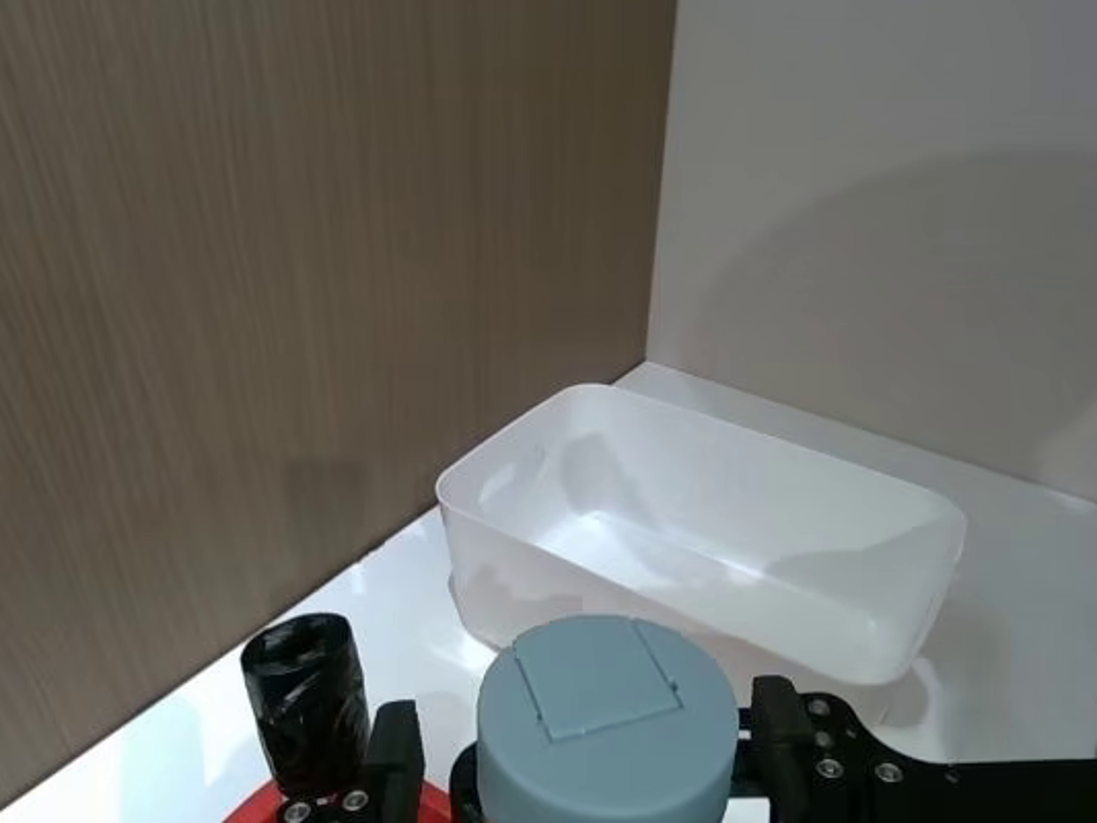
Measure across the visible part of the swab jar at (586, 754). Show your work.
True size ~ 5.1 cm
Edge pixels: (477, 764), (736, 741)
Size in pixels = sqrt((736 - 477)**2 + (764 - 741)**2) = 260 px
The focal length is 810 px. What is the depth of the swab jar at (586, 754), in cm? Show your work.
Distance from the camera = focal length * true size / size in pixels = 810 * 5.1 / 260 = 15.9 cm
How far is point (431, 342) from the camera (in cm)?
61.3
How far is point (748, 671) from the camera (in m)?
0.414
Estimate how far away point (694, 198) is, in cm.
82.0
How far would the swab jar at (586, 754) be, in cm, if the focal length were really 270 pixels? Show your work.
Distance from the camera = focal length * true size / size in pixels = 270 * 5.1 / 260 = 5.3 cm
